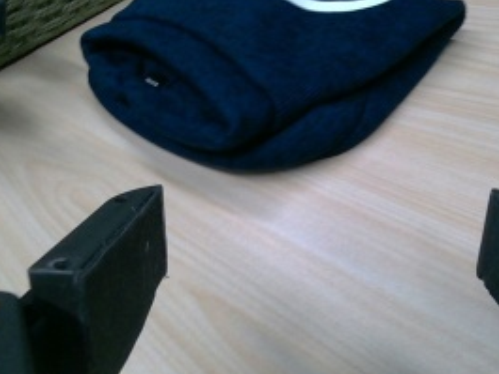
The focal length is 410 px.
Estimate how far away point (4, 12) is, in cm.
25.6
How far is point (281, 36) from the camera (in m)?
0.213
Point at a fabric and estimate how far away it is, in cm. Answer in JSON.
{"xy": [266, 49], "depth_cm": 20.7}
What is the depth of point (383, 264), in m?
0.153
